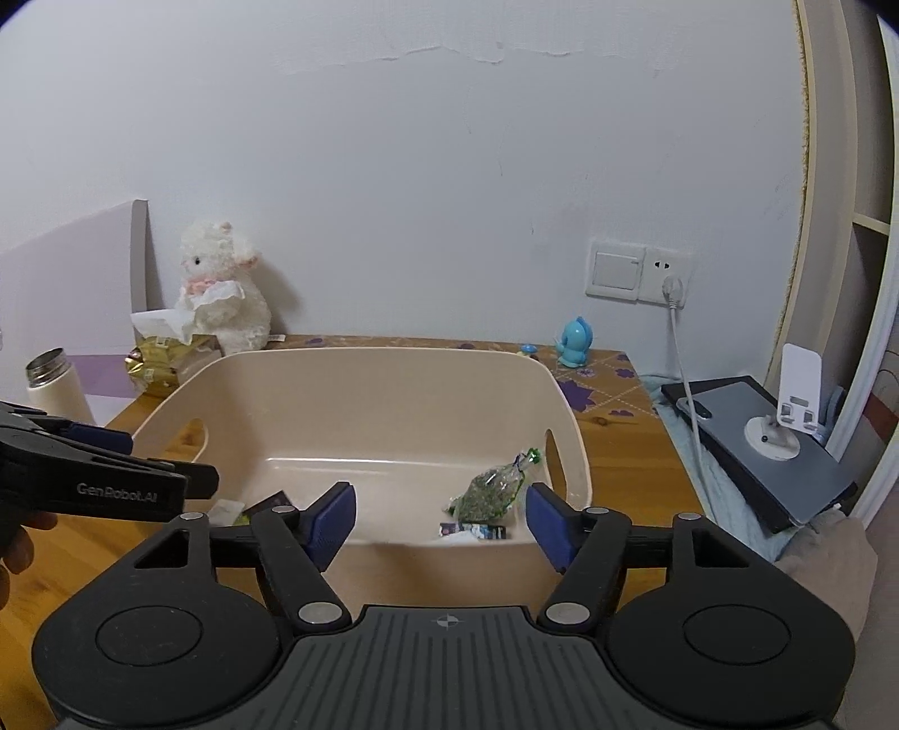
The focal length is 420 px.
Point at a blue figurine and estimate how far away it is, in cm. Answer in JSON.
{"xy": [577, 341], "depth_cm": 57.0}
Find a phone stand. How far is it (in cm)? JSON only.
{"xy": [785, 416], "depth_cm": 40.4}
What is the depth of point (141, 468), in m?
0.13
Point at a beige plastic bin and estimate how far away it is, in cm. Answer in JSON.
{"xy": [393, 381], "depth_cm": 36.6}
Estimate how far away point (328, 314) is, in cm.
68.4
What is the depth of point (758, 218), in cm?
50.4
